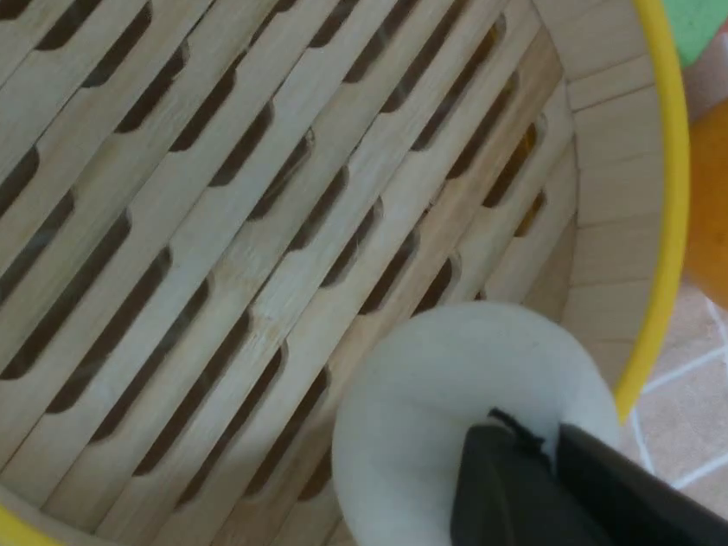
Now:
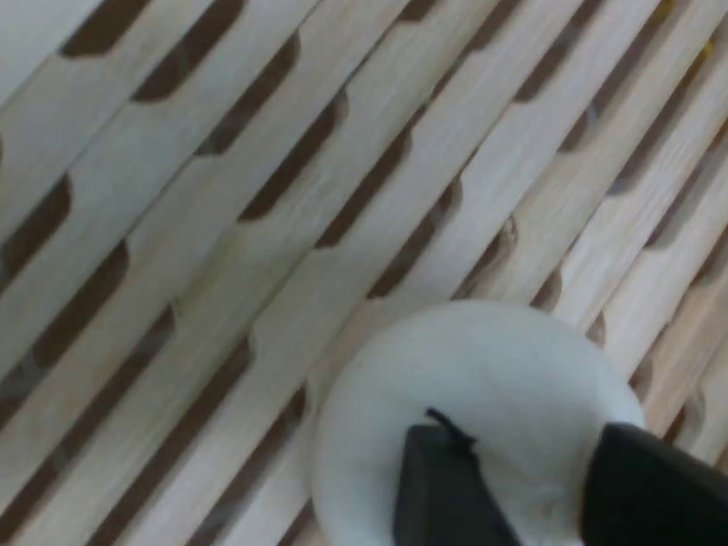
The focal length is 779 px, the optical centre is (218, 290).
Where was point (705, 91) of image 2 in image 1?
[455, 36]
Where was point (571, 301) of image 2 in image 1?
[356, 187]
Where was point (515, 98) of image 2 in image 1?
[310, 44]
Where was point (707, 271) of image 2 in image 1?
[458, 167]
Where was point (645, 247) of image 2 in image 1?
[411, 149]
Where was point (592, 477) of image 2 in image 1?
on the gripper
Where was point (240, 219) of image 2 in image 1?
[116, 131]
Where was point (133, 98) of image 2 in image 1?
[36, 47]
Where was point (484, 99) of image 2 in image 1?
[289, 46]
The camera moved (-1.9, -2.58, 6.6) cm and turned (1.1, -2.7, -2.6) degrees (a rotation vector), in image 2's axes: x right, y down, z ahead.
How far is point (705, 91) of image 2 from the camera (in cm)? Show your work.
In image 1: (455, 36)
Lens distortion: small
Without the rotation = (455, 36) rotated by (-1.1, 2.7, 2.6) degrees = (505, 60)
Parallax in x = 505 − 705 = -200 px
Pixels from centre = 505 − 218 = 287 px
Depth = (focal length × move right − pixels from centre × move ahead) / parallax = (779 × (-1.9) − 287 × 6.6) / (-200) = (-1480.1 − 1894.2) / (-200) = -3374.3 / (-200) = 16.9 cm
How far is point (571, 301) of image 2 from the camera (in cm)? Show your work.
In image 1: (356, 187)
Lens distortion: small
Without the rotation = (356, 187) rotated by (-1.1, 2.7, 2.6) degrees = (398, 209)
Parallax in x = 398 − 571 = -173 px
Pixels from centre = 398 − 218 = 180 px
Depth = (focal length × move right − pixels from centre × move ahead) / parallax = (779 × (-1.9) − 180 × 6.6) / (-173) = (-1480.1 − 1188) / (-173) = -2668.1 / (-173) = 15.4 cm
